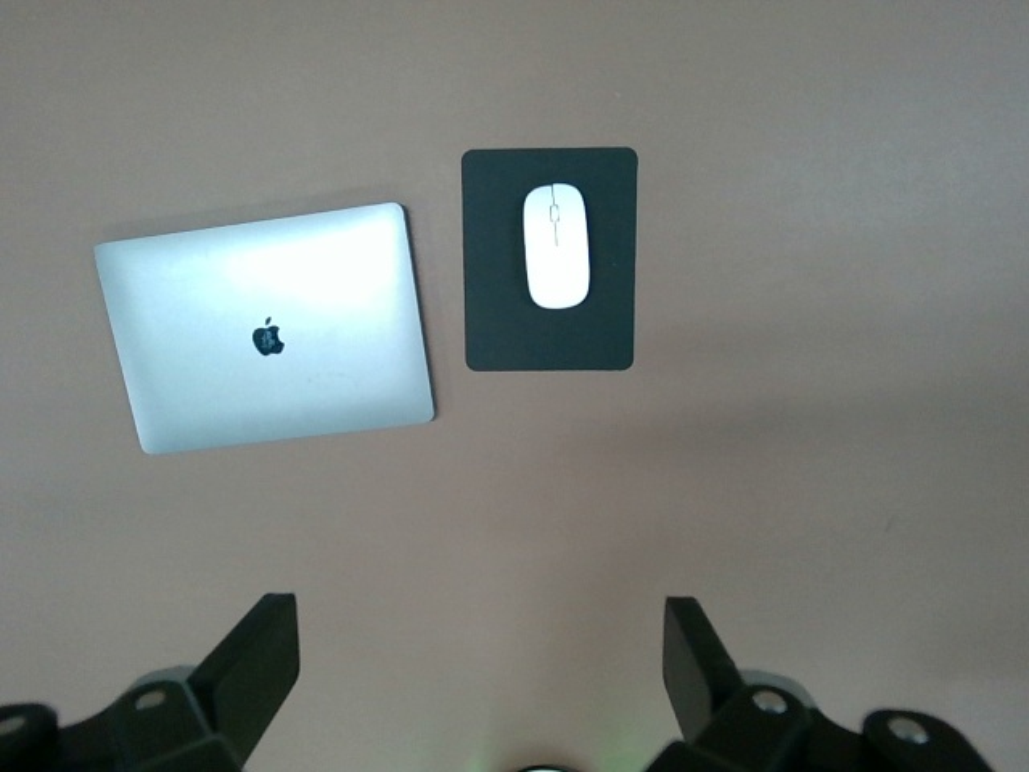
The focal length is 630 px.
The mouse less wide than 9 cm?
=> Yes
The silver laptop less wide than 30 cm?
=> Yes
What is the true length of the mouse, not its size in pixels? I need it in centimetres. Tell me briefly.
=> around 11.4 cm
What is the longest dimension of the silver laptop? I need it in centimetres. Answer in a sentence.
=> I make the silver laptop about 30.6 cm.
camera to the silver laptop distance pls
I need it in centimetres. Tell me briefly.
=> Approximately 60.4 cm.
